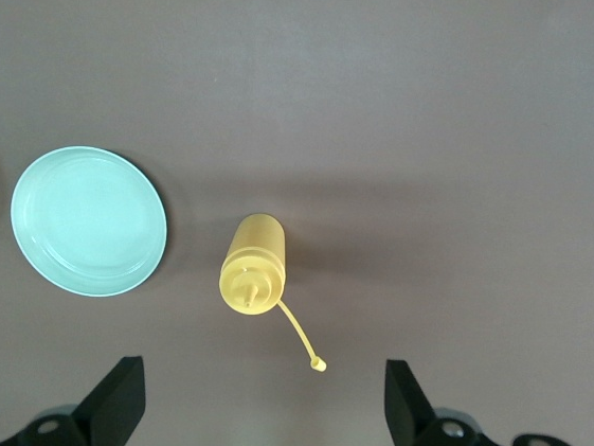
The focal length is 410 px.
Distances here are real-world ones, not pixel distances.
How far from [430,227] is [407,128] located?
13.4 centimetres

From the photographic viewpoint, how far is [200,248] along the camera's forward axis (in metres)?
0.56

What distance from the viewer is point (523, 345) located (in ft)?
1.95

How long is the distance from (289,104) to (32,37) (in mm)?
320

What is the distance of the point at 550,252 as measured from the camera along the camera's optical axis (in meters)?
0.56

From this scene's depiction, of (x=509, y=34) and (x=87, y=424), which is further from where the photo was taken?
(x=509, y=34)

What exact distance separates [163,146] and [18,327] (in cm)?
34.8

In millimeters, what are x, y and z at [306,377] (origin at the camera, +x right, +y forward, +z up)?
(14, 608, -229)

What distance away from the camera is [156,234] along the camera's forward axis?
0.54 m

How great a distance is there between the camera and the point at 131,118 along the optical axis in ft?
1.68

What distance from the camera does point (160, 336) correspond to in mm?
591

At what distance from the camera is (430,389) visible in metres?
0.61

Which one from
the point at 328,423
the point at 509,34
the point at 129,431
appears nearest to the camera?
the point at 129,431

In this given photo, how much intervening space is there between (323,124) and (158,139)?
0.690 feet

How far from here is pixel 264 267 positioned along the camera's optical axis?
15.30 inches

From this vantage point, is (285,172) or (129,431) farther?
(285,172)

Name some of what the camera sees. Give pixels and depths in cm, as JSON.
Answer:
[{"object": "green plate", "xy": [89, 220], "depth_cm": 53.8}, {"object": "bottle", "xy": [254, 265], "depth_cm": 38.8}]

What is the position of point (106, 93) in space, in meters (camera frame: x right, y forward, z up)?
(-0.237, 0.503, 0.161)
